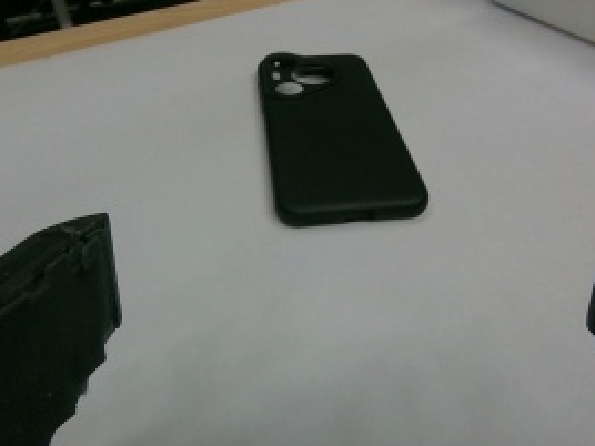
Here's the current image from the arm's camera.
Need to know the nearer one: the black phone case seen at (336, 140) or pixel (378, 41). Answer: black phone case seen at (336, 140)
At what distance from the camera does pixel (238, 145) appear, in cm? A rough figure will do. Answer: 29
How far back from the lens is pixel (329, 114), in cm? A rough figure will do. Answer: 29
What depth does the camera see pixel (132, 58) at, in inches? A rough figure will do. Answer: 14
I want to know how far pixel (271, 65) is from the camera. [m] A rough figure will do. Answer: 0.33
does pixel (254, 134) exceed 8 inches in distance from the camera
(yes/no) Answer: Yes
